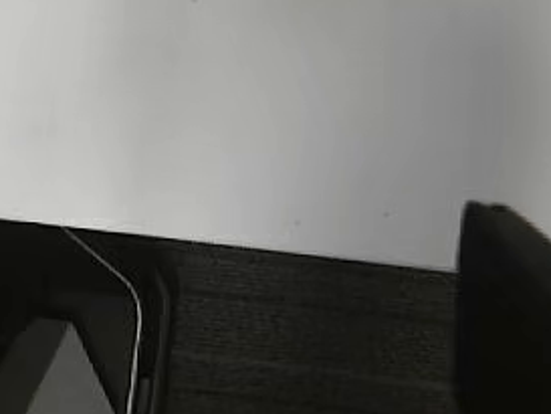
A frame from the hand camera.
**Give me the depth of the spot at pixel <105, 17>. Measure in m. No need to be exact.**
0.26

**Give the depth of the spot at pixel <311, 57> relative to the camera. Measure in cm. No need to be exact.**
26

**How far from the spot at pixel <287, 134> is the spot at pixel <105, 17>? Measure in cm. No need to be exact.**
6

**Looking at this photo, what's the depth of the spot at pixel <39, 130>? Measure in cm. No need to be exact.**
26

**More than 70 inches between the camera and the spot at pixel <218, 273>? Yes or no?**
No.

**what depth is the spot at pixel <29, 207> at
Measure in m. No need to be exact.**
0.26

